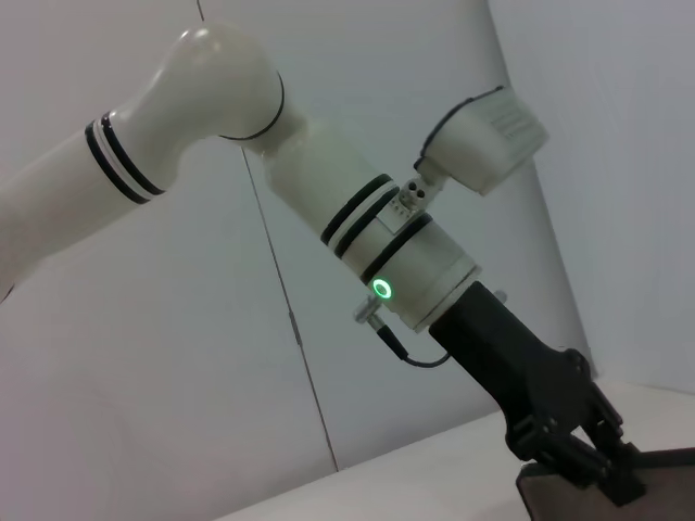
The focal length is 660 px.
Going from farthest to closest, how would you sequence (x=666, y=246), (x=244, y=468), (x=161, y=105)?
(x=244, y=468) > (x=666, y=246) > (x=161, y=105)

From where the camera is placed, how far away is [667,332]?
0.732 m

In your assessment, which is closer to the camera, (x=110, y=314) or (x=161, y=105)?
(x=161, y=105)

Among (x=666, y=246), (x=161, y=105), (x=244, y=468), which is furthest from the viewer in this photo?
(x=244, y=468)

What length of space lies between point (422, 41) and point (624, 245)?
361 millimetres

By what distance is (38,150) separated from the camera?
767 mm

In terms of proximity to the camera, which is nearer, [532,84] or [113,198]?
[113,198]

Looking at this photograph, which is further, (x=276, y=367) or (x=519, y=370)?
(x=276, y=367)

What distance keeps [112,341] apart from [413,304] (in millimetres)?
496

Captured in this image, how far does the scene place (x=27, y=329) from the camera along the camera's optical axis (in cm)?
76.9

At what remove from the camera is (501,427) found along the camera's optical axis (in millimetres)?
815

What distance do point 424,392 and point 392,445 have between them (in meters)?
0.079

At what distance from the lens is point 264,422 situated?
82.1cm

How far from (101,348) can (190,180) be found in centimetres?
22.6

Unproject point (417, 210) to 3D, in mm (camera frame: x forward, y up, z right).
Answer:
(419, 33, 40)

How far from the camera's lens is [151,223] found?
79.2 cm

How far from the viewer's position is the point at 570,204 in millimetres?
828

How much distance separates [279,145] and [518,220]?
1.752 feet

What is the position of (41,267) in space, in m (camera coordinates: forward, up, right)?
(0.770, -0.006, -0.363)

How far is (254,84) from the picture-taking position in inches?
15.40

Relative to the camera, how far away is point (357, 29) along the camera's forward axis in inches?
33.17

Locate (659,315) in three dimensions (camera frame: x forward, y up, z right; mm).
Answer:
(736, -59, 338)

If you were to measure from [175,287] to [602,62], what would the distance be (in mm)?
545
